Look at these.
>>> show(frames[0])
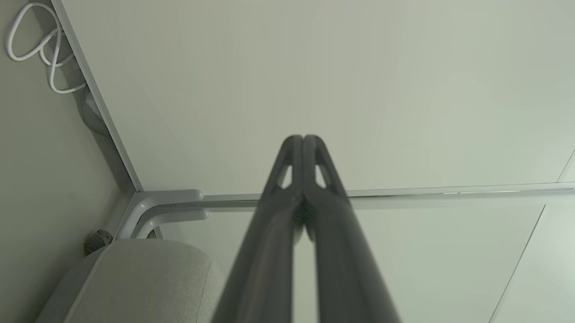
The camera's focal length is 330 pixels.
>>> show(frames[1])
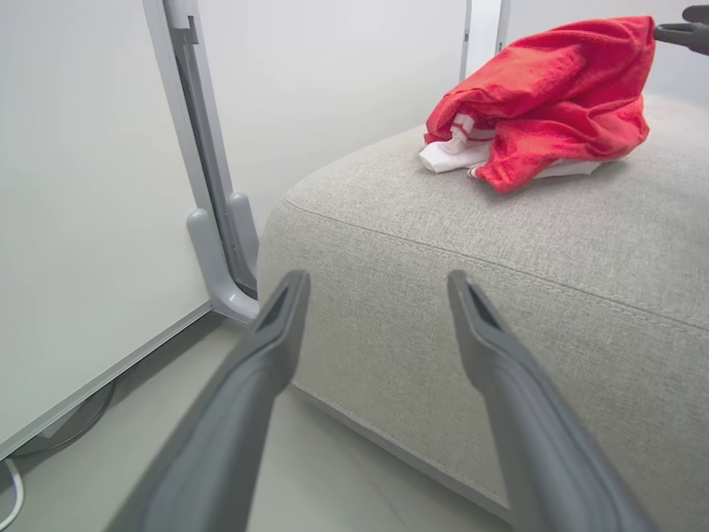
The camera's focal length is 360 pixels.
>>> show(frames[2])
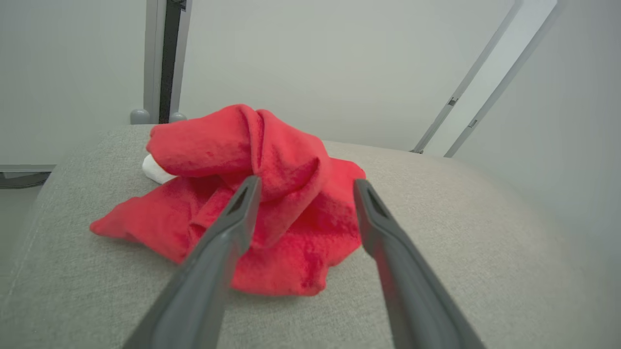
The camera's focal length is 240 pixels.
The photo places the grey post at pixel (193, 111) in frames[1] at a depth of 22.1 in.
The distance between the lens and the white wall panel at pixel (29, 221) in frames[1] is 16.8 in.
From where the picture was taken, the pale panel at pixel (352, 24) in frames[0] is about 25.1 in away.
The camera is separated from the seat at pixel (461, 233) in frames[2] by 13.9 in.
